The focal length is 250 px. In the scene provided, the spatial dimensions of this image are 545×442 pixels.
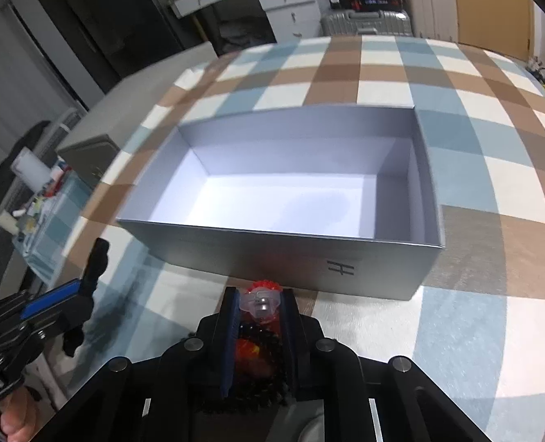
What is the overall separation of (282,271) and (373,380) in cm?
7.9

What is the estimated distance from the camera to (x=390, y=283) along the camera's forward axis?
0.363ft

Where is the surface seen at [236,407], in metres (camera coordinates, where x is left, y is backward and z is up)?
(0.016, -0.098, -0.090)

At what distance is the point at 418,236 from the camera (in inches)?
4.67

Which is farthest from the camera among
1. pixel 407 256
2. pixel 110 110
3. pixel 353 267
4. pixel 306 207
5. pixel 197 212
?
pixel 110 110

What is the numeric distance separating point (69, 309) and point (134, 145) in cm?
32.0

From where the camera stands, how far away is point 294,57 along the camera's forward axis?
371mm

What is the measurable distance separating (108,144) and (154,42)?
177.5 cm

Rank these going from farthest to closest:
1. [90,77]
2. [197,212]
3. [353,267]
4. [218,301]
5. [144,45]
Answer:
[90,77] > [144,45] > [197,212] > [218,301] > [353,267]

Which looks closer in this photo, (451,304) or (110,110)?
(451,304)

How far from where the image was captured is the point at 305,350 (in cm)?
7.5

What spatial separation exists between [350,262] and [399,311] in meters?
0.056

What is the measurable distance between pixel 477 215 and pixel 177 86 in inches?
20.37

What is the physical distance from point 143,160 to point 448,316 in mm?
373

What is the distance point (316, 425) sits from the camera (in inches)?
3.96

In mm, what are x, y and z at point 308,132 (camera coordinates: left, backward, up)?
(-25, -166, 61)

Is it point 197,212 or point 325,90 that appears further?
point 325,90

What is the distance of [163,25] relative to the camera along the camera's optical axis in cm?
129.0

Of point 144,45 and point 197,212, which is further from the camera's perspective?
point 144,45

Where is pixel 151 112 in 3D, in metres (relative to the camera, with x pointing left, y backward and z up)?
(0.221, -0.400, 0.205)

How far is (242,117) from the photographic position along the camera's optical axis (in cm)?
16.9

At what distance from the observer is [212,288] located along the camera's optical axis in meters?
0.169

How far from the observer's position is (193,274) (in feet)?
0.593
